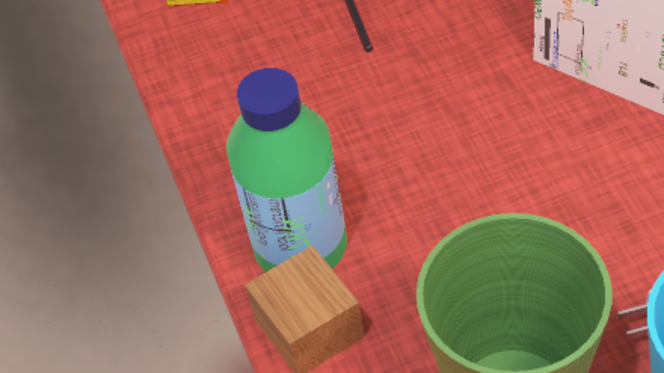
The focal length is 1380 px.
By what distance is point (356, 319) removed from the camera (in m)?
0.721

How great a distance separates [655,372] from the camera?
0.616m

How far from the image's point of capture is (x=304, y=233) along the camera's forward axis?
2.394ft

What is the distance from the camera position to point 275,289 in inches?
28.38

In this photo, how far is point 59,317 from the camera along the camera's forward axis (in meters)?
1.558

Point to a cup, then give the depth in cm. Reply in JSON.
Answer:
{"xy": [513, 322], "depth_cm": 70.2}

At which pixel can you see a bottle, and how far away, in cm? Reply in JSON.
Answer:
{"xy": [284, 172], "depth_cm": 69.2}

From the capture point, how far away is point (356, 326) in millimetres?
726

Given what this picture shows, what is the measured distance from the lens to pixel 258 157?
0.690 metres
